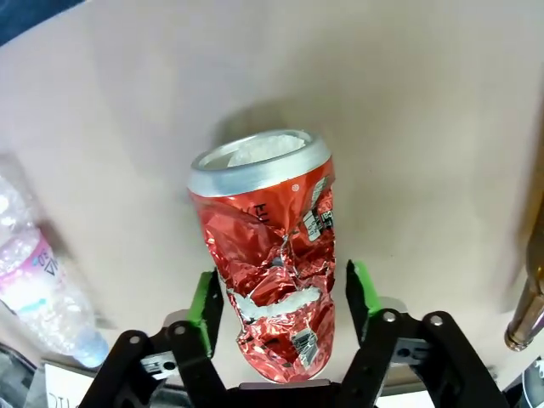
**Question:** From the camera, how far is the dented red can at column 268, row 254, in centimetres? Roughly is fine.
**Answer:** Depth: 11 cm.

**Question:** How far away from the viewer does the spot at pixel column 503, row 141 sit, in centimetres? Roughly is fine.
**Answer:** About 12 cm from the camera.

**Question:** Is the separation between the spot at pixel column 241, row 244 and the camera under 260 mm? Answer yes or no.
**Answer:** yes

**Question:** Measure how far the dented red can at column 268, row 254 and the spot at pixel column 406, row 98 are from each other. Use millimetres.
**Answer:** Just about 84 mm.

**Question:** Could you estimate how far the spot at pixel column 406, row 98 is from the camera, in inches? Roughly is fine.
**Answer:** 4 in, roughly.

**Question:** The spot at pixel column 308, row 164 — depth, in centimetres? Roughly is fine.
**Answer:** Estimated at 10 cm.

